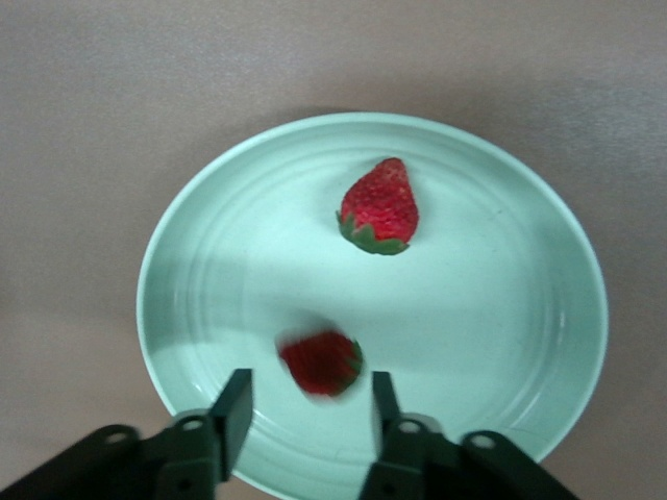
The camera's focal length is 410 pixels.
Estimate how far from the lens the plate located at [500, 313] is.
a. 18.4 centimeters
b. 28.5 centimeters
a.
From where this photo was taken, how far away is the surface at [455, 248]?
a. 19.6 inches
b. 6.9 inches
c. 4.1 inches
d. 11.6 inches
b.
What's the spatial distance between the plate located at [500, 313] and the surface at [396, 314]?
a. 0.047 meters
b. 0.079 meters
a.
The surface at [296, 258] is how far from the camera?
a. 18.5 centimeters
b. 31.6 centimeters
a.
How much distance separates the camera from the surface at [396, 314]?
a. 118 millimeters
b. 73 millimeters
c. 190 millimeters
c.
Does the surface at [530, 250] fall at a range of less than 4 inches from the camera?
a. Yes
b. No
b.
